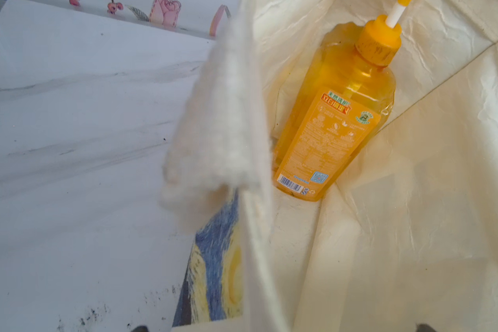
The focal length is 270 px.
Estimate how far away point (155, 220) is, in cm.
31.3
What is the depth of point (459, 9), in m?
0.201
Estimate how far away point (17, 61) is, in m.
0.351
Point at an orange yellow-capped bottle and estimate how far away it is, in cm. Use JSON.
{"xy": [346, 94], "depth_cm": 23.4}
